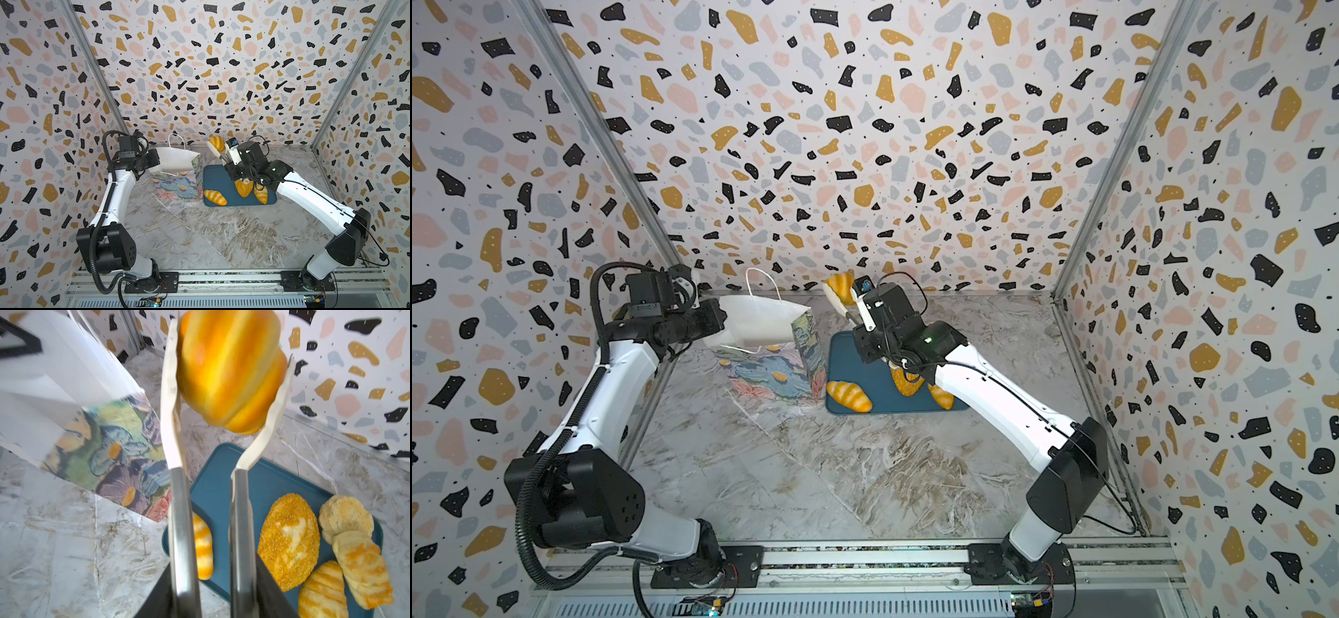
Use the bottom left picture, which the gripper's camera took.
[request] Please tell me the depth of pixel (145, 586) as seen from the camera.
Options: 20.3 centimeters | 54.2 centimeters | 33.2 centimeters
[reply] 33.2 centimeters
[request] How far does pixel (396, 418) lie from the point of view of this shot?
Options: 35.1 centimeters | 59.0 centimeters | 12.5 centimeters | 20.9 centimeters
[reply] 35.1 centimeters
[request] depth of pixel (283, 357)
Options: 9.8 centimeters | 19.0 centimeters | 37.0 centimeters | 72.0 centimeters
[reply] 9.8 centimeters
[request] How far into the scene is the striped fake bread roll at (229, 368), counting from the camera?
Options: 4.1 centimeters | 18.9 centimeters | 8.8 centimeters
[reply] 8.8 centimeters
[request] If I'm looking through this camera, how far away is the pale bun at (347, 518)?
Options: 29.6 centimeters | 51.9 centimeters
[reply] 29.6 centimeters
[request] How much distance separates the camera from the seeded loaf at (289, 539)?
Options: 28.2 centimeters | 59.1 centimeters
[reply] 28.2 centimeters
[request] Seen from the camera, which is farther off, pixel (273, 591) or the dark-blue tray at (213, 483)?
Options: the dark-blue tray at (213, 483) | pixel (273, 591)
[reply] the dark-blue tray at (213, 483)
[request] What's the depth of pixel (360, 583) in this frame?
Options: 25.8 centimeters | 37.5 centimeters | 54.6 centimeters | 17.7 centimeters
[reply] 25.8 centimeters
